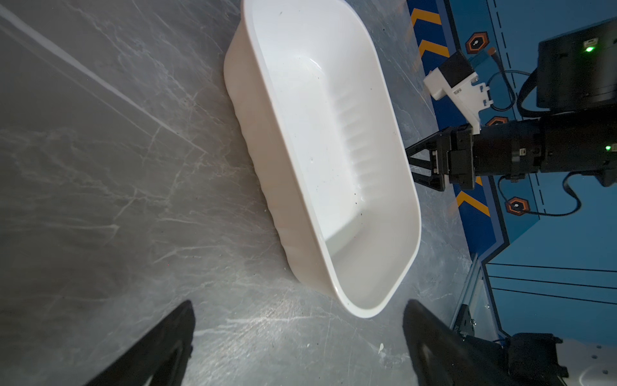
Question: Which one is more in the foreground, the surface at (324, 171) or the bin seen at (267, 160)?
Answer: the bin seen at (267, 160)

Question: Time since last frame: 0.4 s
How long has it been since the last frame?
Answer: It has been 0.4 s since the last frame.

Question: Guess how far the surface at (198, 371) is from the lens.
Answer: roughly 5.4 inches

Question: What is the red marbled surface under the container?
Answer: The marbled surface is grey, not red, and it looks like a tabletop.

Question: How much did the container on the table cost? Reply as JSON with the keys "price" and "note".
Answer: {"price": null, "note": "The photo doesn't show what it cost."}

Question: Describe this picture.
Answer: An empty white plastic tub with rounded corners sits on a grey marbled surface, with a black robot gripper beside it and a blue patterned area in the background.

